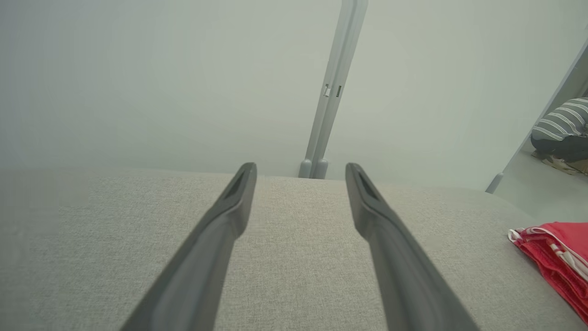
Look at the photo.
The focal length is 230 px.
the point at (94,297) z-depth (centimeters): 18.5
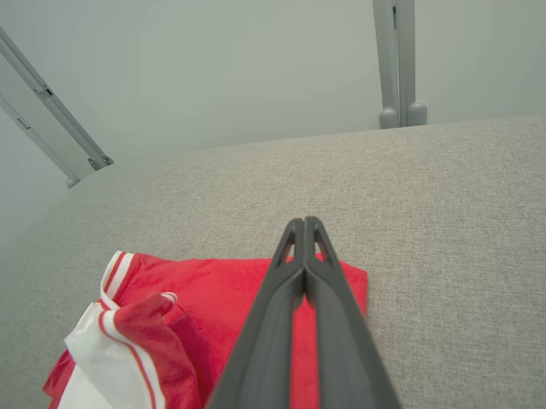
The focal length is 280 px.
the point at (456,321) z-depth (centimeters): 15.4
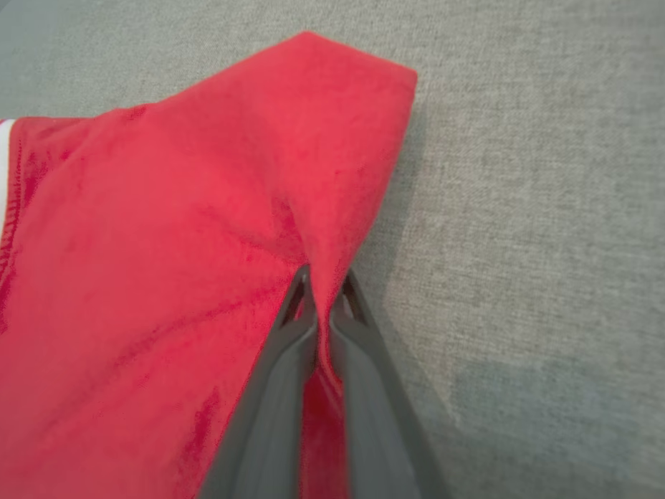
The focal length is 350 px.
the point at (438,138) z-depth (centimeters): 11.7
